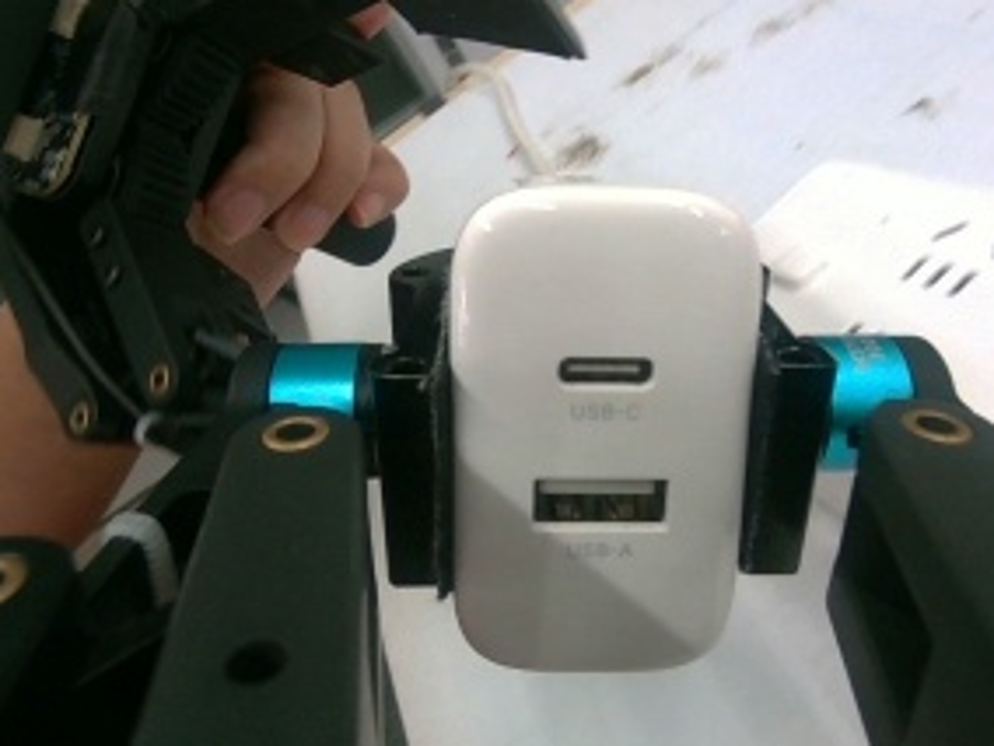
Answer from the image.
> How wide is the white charger, for grasping purposes in centimeters? Reply in plain English.
Side to side, the width of the white charger is about 3.4 centimetres.
> How long is the white charger, as best you can tell in centimeters? Reply in plain English.
In real life, the white charger is about 5.9 centimetres long.
> Camera-to-white charger range in centimeters? Reply in plain English.
The distance between the lens and the white charger is 8.8 centimetres.
